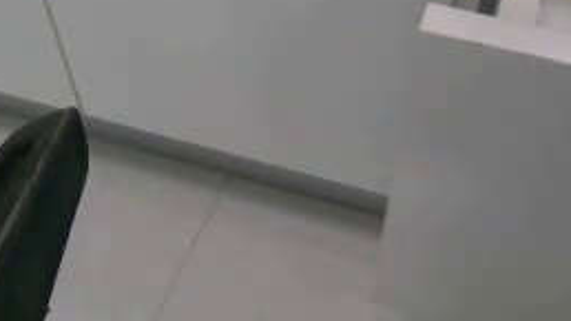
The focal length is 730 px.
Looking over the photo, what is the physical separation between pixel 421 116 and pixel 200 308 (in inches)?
21.49

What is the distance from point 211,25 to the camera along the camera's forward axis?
67.5cm

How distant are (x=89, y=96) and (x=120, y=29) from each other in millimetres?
126

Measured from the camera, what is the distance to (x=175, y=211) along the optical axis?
88.9cm

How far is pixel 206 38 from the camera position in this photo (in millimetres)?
689

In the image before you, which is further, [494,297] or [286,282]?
[286,282]

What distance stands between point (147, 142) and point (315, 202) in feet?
0.75

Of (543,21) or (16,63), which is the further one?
(16,63)

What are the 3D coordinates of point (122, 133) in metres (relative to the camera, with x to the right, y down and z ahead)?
(-0.203, -0.034, 0.914)

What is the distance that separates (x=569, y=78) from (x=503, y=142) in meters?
0.04

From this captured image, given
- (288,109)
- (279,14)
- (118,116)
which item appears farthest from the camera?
(118,116)

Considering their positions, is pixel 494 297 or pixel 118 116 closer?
pixel 494 297

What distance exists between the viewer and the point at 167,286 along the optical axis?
828 millimetres

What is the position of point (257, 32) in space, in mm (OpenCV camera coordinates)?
(-26, -117, 664)

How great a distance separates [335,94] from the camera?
68.9cm

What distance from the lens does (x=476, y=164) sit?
328 millimetres

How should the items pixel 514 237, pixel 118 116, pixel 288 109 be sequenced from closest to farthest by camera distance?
1. pixel 514 237
2. pixel 288 109
3. pixel 118 116

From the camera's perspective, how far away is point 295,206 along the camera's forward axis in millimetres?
889

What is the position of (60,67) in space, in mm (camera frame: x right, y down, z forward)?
(-242, -101, 791)

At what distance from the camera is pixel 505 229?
35.3cm

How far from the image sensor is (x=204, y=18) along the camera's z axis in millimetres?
673

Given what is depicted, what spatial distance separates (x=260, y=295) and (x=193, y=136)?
192 mm

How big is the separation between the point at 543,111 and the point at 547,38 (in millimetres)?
30
